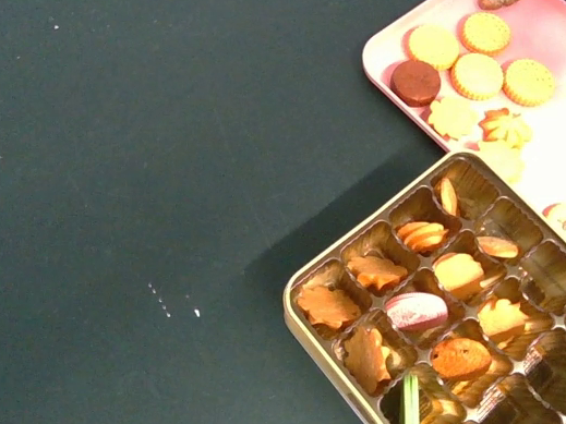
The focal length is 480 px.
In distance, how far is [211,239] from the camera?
1.226 feet

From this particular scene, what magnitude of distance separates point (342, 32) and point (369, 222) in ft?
0.726

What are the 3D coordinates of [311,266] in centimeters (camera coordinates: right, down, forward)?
(1.9, 3.5, 30.7)

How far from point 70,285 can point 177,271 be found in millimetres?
77

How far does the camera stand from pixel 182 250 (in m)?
0.371

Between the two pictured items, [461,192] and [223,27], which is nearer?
[461,192]

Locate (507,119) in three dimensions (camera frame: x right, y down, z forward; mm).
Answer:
(196, -81, 395)

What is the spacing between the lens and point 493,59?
16.92 inches

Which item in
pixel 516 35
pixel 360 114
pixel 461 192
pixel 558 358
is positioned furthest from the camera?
pixel 516 35

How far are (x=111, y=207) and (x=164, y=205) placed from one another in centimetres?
4.0

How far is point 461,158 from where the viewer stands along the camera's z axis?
34.0cm

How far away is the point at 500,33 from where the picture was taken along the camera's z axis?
0.429m

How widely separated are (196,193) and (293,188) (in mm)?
78

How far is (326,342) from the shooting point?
11.48 inches

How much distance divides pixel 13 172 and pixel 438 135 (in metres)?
0.347

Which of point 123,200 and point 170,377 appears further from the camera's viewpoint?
point 123,200

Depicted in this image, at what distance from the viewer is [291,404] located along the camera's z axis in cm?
33.1

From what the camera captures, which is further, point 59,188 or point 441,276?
point 59,188

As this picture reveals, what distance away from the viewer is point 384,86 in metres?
0.407

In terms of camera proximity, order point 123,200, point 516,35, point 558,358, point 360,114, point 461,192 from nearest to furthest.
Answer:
point 558,358 < point 461,192 < point 123,200 < point 360,114 < point 516,35

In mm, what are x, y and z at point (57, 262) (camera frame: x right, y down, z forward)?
(-167, 37, 369)

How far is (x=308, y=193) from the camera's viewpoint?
0.386 m

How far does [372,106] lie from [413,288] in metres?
0.175
